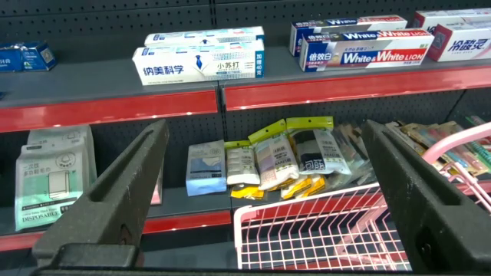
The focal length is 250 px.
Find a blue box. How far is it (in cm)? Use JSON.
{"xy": [24, 56], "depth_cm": 47.8}
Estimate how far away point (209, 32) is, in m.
0.474
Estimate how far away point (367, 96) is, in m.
0.470
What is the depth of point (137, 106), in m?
0.427
